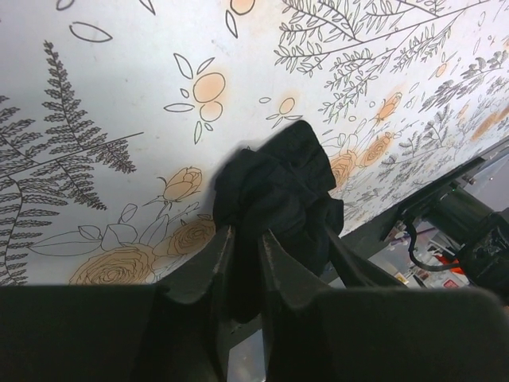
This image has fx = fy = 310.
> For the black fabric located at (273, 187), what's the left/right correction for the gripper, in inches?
Maybe 0.5 inches right.
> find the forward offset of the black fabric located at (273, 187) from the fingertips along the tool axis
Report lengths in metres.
Around 0.011 metres to go.
